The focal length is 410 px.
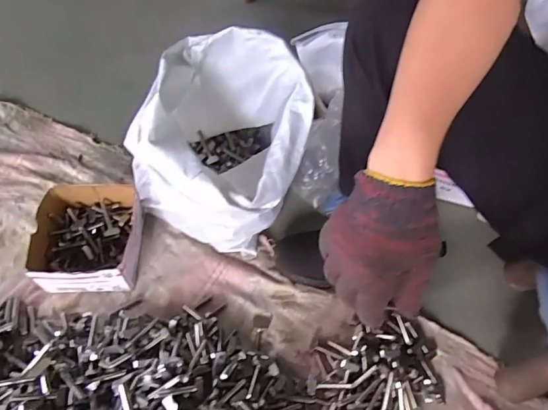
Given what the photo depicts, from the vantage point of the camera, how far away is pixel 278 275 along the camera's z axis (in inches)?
25.83

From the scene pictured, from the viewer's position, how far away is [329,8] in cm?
115.4

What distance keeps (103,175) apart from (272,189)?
0.380 metres

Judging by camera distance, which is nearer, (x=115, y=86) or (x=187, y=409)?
(x=187, y=409)

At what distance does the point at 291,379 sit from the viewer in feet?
1.874

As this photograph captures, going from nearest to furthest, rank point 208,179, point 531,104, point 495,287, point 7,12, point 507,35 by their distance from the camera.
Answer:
point 507,35, point 531,104, point 208,179, point 495,287, point 7,12

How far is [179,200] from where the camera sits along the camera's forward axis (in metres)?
0.640

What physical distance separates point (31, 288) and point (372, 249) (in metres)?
0.547

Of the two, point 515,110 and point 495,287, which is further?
point 495,287

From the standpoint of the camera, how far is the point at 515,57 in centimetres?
37.2

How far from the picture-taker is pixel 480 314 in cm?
64.4

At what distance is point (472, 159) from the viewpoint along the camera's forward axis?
42.5 cm

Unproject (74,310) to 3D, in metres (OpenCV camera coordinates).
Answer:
(-0.298, 0.159, 0.619)

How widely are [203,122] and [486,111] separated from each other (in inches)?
16.15

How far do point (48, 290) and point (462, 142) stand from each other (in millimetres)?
595

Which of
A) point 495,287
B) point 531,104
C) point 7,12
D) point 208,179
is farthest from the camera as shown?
point 7,12

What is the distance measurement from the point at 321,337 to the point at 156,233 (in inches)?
12.44

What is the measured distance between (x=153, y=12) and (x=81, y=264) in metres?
0.980

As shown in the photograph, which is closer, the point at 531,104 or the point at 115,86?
the point at 531,104

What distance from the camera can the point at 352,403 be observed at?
0.544 metres

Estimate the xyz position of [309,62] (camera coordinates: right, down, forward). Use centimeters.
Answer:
(7.6, -30.0, 87.0)

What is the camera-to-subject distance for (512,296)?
2.200 ft

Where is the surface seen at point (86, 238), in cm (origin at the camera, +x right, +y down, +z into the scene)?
(-29.0, 5.1, 63.9)
